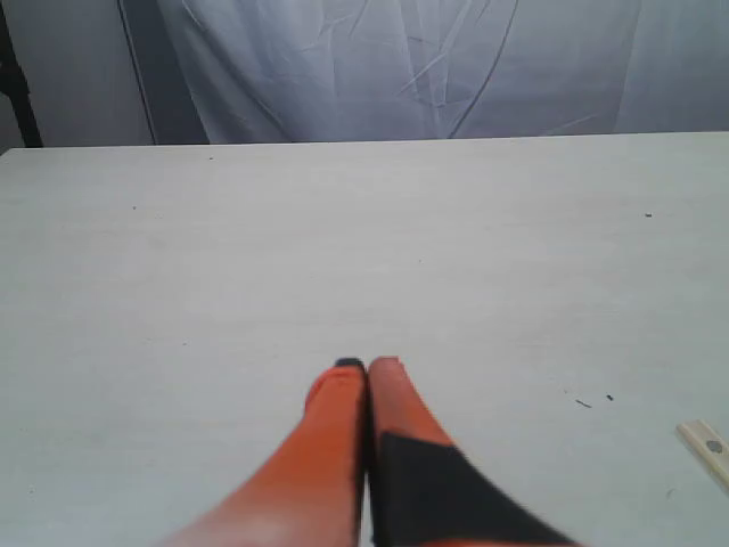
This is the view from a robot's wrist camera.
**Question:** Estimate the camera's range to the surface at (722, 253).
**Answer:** 46.3 centimeters

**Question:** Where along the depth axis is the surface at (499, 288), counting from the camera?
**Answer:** 43.1 centimeters

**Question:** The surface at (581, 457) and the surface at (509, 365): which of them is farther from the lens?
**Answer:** the surface at (509, 365)

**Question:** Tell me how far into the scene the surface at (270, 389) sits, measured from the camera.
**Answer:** 35.2 centimeters

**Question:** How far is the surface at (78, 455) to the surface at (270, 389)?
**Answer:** 11.0 centimeters

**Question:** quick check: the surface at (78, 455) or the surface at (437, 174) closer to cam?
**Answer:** the surface at (78, 455)

